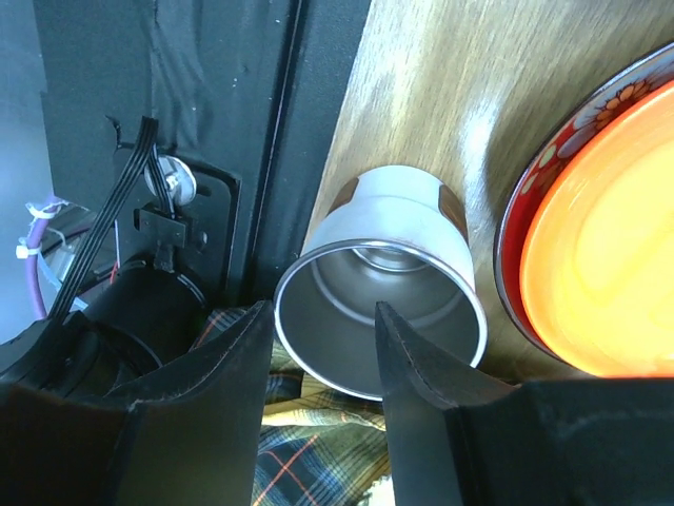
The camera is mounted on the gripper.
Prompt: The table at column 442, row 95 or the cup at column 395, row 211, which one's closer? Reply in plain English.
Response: Closer: the cup

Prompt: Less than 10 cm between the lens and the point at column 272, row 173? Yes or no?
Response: no

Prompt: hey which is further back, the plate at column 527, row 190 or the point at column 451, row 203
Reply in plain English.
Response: I think the point at column 451, row 203.

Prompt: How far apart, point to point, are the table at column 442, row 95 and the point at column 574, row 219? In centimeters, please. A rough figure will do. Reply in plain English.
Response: Looks like 8 cm.

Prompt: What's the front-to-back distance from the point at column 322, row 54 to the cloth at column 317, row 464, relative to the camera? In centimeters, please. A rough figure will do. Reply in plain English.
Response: The cloth at column 317, row 464 sits 9 cm further back.

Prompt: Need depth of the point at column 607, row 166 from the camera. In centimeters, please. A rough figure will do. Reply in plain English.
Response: Maybe 14 cm.

